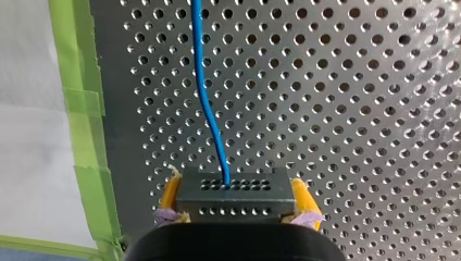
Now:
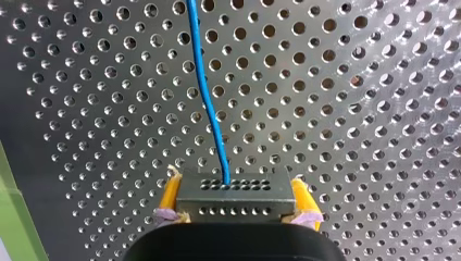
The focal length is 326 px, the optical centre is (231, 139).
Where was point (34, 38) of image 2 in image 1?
[149, 49]
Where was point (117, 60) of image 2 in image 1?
[214, 74]
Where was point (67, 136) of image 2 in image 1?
[160, 130]
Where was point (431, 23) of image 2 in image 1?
out of view
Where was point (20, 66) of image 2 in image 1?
[132, 70]
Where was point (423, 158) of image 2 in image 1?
out of view
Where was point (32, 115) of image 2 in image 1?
[134, 110]
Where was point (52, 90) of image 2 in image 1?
[155, 92]
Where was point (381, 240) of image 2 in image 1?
[413, 246]
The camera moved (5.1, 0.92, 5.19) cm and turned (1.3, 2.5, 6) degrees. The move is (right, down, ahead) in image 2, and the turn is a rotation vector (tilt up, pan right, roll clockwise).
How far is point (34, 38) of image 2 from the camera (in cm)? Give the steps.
Match in image 1: (149, 49)
Lens distortion: small
With the camera's turn undone = (149, 49) rotated by (-1.3, -2.5, -6) degrees = (126, 66)
Shift in x = 126 - 34 = 92 px
Pixels from centre = 126 - 231 = -105 px
Depth = (focal length * move right - pixels from centre * move ahead) / shift = (326 * 5.1 - (-105) * 5.19) / 92 = (1662.6 - (-544.95)) / 92 = 2207.55 / 92 = 24.0 cm
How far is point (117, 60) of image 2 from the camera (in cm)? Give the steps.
Match in image 1: (214, 74)
Lens distortion: small
With the camera's turn undone = (214, 74) rotated by (-1.3, -2.5, -6) degrees = (193, 84)
Shift in x = 193 - 117 = 76 px
Pixels from centre = 193 - 231 = -38 px
Depth = (focal length * move right - pixels from centre * move ahead) / shift = (326 * 5.1 - (-38) * 5.19) / 76 = (1662.6 - (-197.22)) / 76 = 1859.82 / 76 = 24.5 cm
